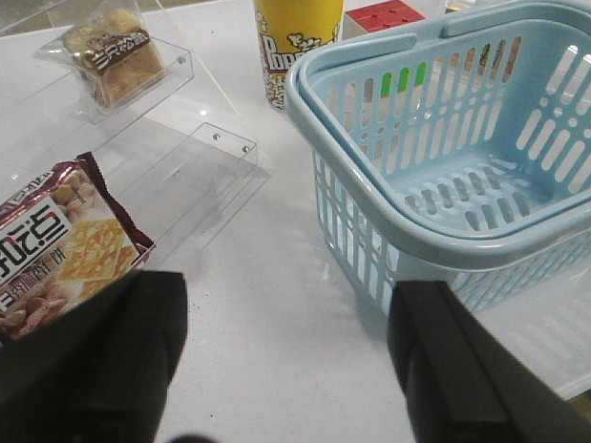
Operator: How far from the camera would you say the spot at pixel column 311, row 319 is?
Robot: 437 mm
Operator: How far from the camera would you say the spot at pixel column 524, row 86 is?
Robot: 495 mm
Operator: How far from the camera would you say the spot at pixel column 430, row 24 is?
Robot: 413 mm
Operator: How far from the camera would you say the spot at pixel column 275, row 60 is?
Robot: 571 mm
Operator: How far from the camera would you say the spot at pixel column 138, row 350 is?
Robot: 86 mm
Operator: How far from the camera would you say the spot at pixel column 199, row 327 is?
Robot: 431 mm
